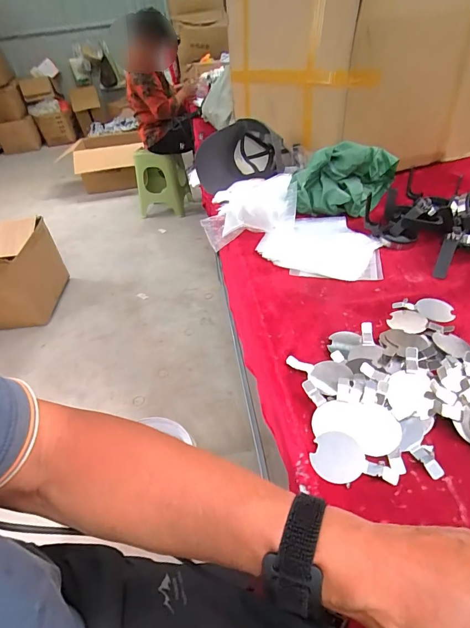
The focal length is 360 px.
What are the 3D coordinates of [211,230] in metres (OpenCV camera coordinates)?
(-0.055, -0.195, 0.835)

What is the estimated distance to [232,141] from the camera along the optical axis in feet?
3.551

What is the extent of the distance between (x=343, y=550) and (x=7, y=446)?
0.217 metres

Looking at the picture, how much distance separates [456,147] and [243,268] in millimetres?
853

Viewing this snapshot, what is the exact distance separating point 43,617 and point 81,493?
0.082 m

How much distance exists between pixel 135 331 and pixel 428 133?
1.363 m

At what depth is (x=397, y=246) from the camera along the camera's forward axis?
28.00 inches

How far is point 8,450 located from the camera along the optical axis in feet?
0.748

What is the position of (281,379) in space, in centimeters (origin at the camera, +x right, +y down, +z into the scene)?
(6.0, 8.4, 46.2)

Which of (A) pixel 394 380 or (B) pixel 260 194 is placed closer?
(A) pixel 394 380

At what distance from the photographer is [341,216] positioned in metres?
0.818

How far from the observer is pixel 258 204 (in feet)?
2.835

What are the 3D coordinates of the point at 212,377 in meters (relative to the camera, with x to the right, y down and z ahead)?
(-0.087, 0.245, 1.387)

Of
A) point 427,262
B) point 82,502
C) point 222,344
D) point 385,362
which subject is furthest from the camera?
point 222,344

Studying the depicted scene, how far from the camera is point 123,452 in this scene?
10.14 inches

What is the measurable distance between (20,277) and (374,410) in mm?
1668

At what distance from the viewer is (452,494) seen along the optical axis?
13.46 inches

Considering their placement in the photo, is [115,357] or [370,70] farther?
[115,357]

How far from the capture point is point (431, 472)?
0.358 m

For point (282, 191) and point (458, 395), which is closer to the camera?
point (458, 395)

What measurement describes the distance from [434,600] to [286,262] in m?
0.558

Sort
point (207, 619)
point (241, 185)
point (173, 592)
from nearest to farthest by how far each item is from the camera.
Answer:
1. point (207, 619)
2. point (173, 592)
3. point (241, 185)

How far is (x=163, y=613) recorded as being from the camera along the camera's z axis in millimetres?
338
